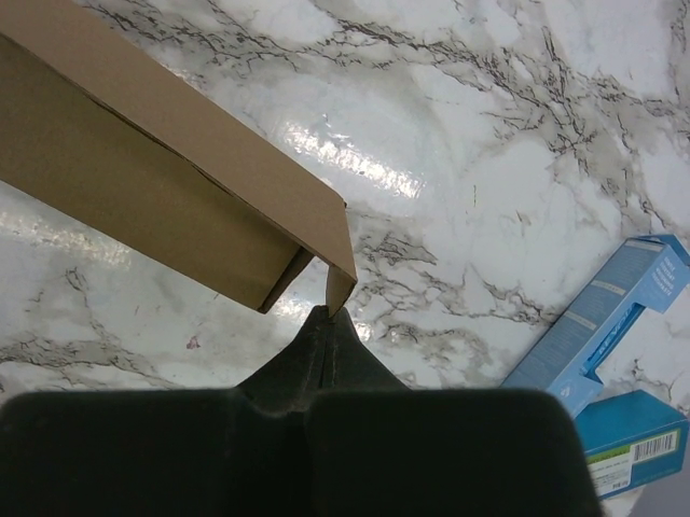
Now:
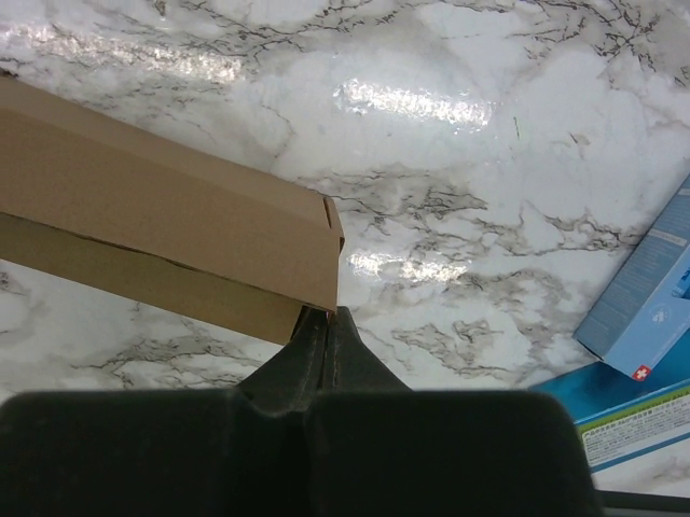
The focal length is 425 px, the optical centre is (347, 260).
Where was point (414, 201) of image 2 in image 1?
[371, 243]
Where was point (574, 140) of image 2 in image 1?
[519, 218]
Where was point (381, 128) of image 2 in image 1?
[355, 165]
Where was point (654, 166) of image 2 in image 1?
[577, 256]
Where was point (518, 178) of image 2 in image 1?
[467, 241]
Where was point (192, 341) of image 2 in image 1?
[97, 349]
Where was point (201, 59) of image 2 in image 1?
[190, 48]
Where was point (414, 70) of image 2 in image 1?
[397, 119]
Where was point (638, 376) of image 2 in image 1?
hidden
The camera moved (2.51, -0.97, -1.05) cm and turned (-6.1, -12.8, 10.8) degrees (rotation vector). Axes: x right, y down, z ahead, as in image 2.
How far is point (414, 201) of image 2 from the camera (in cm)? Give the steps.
Match in image 1: (371, 243)
Lens distortion: small
With the camera's turn undone = (371, 243) rotated by (6.1, 12.8, -10.8) degrees = (461, 182)
Parallax in x = 461 - 414 = 47 px
Pixels from centre = 461 - 347 = 114 px
Depth = (focal length * move right - pixels from centre * move ahead) / parallax = (425 * 2.51 - 114 * (-1.05)) / 47 = (1066.75 - (-119.7)) / 47 = 1186.45 / 47 = 25.2 cm
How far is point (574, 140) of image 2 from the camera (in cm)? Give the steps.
Match in image 1: (519, 218)
Lens distortion: small
With the camera's turn undone = (519, 218) rotated by (6.1, 12.8, -10.8) degrees = (630, 117)
Parallax in x = 630 - 574 = 56 px
Pixels from centre = 630 - 347 = 283 px
Depth = (focal length * move right - pixels from centre * move ahead) / parallax = (425 * 2.51 - 283 * (-1.05)) / 56 = (1066.75 - (-297.15)) / 56 = 1363.9 / 56 = 24.4 cm
